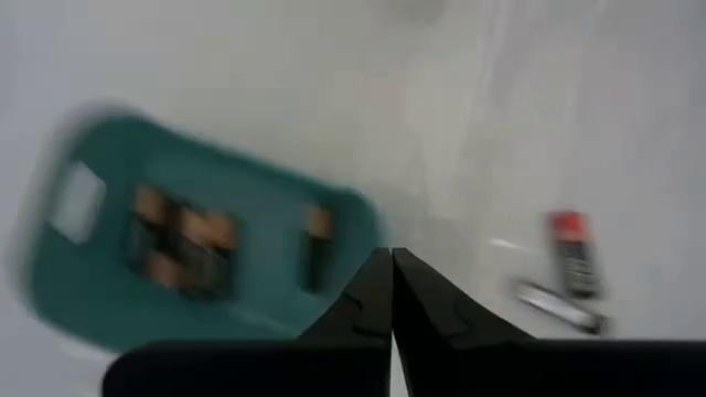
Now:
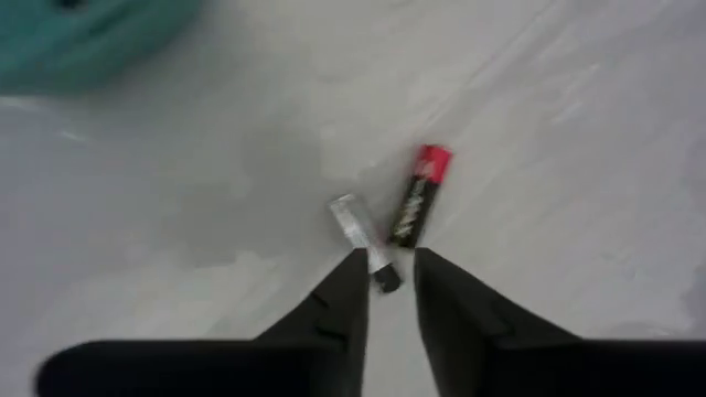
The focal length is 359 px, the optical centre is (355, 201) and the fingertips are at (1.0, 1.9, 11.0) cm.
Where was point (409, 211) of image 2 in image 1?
[577, 270]
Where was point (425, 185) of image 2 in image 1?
[576, 246]
